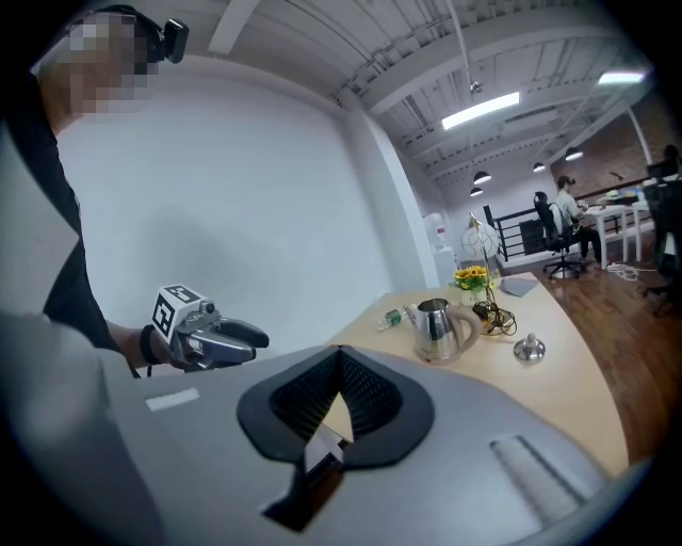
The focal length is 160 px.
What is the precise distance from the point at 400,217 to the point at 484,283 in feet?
3.102

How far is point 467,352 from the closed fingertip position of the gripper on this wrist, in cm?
52.6

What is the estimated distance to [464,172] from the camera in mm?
4184

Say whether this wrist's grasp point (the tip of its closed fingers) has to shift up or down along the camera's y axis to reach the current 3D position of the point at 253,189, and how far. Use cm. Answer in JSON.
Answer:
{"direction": "up", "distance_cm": 43.6}

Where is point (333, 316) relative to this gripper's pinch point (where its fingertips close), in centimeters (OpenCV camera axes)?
(-4.3, 21.1, 76.9)

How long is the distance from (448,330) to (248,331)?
1.591 ft

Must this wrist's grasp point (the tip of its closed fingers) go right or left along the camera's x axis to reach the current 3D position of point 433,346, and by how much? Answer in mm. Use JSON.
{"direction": "right", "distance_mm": 271}

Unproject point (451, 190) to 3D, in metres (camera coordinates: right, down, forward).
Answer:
(3.886, -2.792, 4.760)

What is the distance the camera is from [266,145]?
75.2 centimetres

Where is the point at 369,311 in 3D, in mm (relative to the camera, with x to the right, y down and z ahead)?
(178, 283, 1026)

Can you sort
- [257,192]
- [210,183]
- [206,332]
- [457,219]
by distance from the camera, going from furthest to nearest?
[457,219]
[257,192]
[210,183]
[206,332]

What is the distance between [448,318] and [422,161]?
4.945 m

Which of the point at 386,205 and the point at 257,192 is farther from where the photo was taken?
the point at 386,205

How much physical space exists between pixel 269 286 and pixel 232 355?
0.508 meters

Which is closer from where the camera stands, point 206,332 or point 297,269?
point 206,332

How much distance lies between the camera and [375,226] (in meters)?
1.387

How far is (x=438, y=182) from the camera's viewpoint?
4865 millimetres

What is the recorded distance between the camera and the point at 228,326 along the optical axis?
0.241 m

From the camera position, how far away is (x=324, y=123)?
118.7 cm

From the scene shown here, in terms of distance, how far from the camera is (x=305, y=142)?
0.976 m

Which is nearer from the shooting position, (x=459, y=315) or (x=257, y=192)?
(x=459, y=315)

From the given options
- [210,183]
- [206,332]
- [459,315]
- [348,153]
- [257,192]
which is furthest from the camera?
[348,153]

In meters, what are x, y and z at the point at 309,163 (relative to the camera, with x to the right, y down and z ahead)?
(-0.219, -0.709, 0.965)

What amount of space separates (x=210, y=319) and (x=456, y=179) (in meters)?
6.705

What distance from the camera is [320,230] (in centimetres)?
92.7

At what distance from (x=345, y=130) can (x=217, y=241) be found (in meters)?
1.693

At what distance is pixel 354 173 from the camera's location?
52.37 inches
